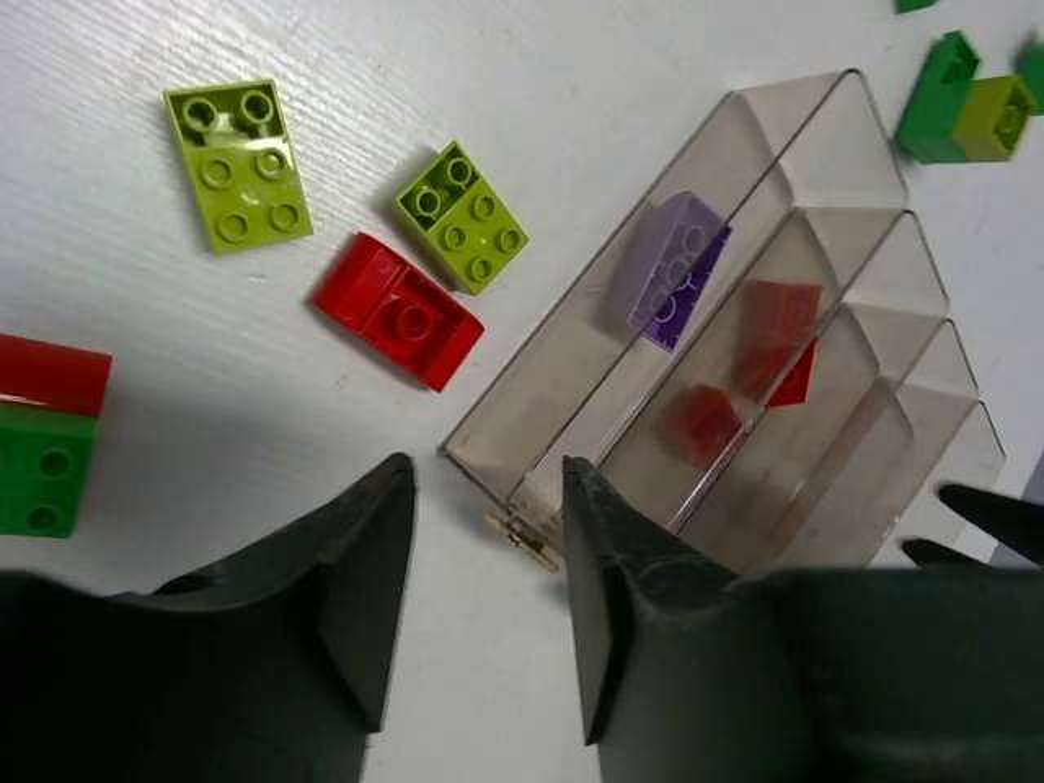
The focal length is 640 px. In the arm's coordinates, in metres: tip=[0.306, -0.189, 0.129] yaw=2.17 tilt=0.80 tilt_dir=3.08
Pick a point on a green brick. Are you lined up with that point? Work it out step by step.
Green brick: at (230, 126)
Where the gripper would land, going straight down: (337, 370)
Error right in the image: about -0.032 m
Error up in the image: about 0.083 m
Image right, in the arm's axes = (cos(yaw), sin(yaw)) = (cos(2.17), sin(2.17)) = (-0.564, 0.826)
Image up, in the arm's axes = (-sin(yaw), cos(yaw)) = (-0.826, -0.564)
Move = error right * image right + error up * image up = -0.032 * (-0.564, 0.826) + 0.083 * (-0.826, -0.564) = (-0.051, -0.073) m
Target = tip + move = (0.306, -0.189) + (-0.051, -0.073) = (0.255, -0.262) m
Distance to move = sqrt((-0.051)^2 + (-0.073)^2) = 0.089 m
Lined up (within 0.02 m)? 0.089 >= 0.02, so no
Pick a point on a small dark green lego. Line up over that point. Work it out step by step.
Small dark green lego: at (44, 444)
Where the gripper would land, going straight down: (337, 370)
Error right in the image: about -0.092 m
Error up in the image: about -0.001 m
Image right, in the arm's axes = (cos(yaw), sin(yaw)) = (cos(2.17), sin(2.17)) = (-0.564, 0.826)
Image up, in the arm's axes = (-sin(yaw), cos(yaw)) = (-0.826, -0.564)
Move = error right * image right + error up * image up = -0.092 * (-0.564, 0.826) + (-0.001) * (-0.826, -0.564) = (0.053, -0.075) m
Target = tip + move = (0.306, -0.189) + (0.053, -0.075) = (0.359, -0.264) m
Distance to move = sqrt(0.053^2 + (-0.075)^2) = 0.092 m
Lined up to begin with (within 0.02 m)? 0.092 >= 0.02, so no
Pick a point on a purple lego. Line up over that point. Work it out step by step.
Purple lego: at (672, 261)
Where the gripper would land, going straight down: (337, 370)
Error right in the image: about 0.142 m
Error up in the image: about 0.038 m
Image right, in the arm's axes = (cos(yaw), sin(yaw)) = (cos(2.17), sin(2.17)) = (-0.564, 0.826)
Image up, in the arm's axes = (-sin(yaw), cos(yaw)) = (-0.826, -0.564)
Move = error right * image right + error up * image up = 0.142 * (-0.564, 0.826) + 0.038 * (-0.826, -0.564) = (-0.111, 0.096) m
Target = tip + move = (0.306, -0.189) + (-0.111, 0.096) = (0.195, -0.093) m
Distance to move = sqrt((-0.111)^2 + 0.096^2) = 0.147 m
Lined up to begin with (within 0.02 m)? 0.147 >= 0.02, so no
